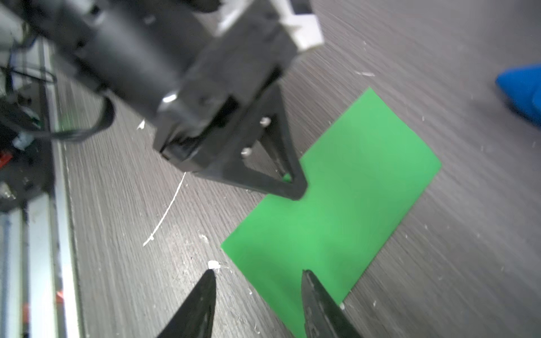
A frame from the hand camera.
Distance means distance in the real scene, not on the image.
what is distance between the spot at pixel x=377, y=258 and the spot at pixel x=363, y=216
3.3 cm
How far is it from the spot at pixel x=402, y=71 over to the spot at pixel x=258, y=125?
23.5 cm
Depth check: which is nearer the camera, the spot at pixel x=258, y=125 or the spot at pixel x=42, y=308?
The spot at pixel x=258, y=125
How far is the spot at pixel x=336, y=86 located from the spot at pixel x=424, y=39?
14.2 cm
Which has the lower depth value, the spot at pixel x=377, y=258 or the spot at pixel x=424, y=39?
The spot at pixel x=377, y=258
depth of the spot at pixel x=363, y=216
16.4 cm
